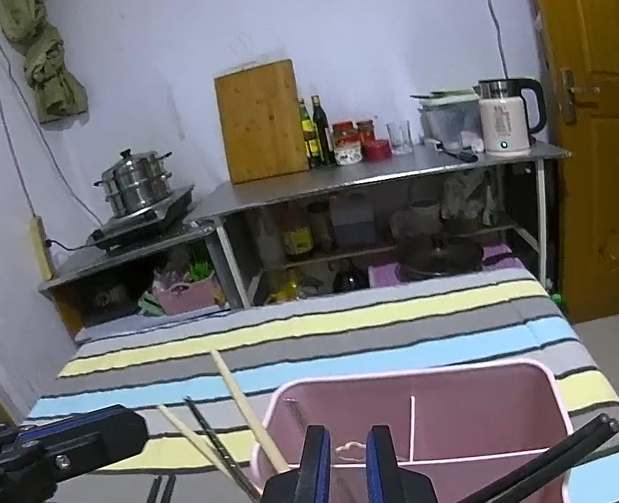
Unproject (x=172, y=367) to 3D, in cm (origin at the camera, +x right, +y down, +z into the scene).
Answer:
(-19.3, 15.3, 54.4)

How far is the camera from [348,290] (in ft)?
5.488

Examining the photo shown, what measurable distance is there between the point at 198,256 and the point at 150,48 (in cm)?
93.1

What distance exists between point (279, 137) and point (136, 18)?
0.842m

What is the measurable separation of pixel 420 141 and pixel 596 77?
0.735 metres

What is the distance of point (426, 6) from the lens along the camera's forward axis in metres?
1.387

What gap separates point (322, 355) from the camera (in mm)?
482

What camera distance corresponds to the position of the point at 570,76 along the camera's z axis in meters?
1.099

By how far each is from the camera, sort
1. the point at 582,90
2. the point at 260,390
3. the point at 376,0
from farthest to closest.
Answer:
the point at 376,0, the point at 582,90, the point at 260,390

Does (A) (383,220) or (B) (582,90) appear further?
(A) (383,220)

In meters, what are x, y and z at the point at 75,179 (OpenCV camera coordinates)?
(-1.047, -0.368, 1.661)

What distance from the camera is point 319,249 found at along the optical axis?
1.637m

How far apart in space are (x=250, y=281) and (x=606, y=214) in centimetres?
132.5

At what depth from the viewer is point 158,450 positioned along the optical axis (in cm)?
39.1

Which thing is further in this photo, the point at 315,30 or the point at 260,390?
the point at 315,30

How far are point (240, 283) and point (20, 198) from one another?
3.027ft

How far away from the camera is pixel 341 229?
5.220 ft

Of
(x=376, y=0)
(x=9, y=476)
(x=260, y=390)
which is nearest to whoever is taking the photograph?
(x=9, y=476)

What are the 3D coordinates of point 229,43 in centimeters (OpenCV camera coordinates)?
(-32.2, -83.4, 149.9)

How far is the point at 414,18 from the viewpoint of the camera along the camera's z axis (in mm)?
1412

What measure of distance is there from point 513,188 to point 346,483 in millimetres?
1551

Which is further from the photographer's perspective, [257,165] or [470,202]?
[257,165]

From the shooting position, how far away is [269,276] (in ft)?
5.379
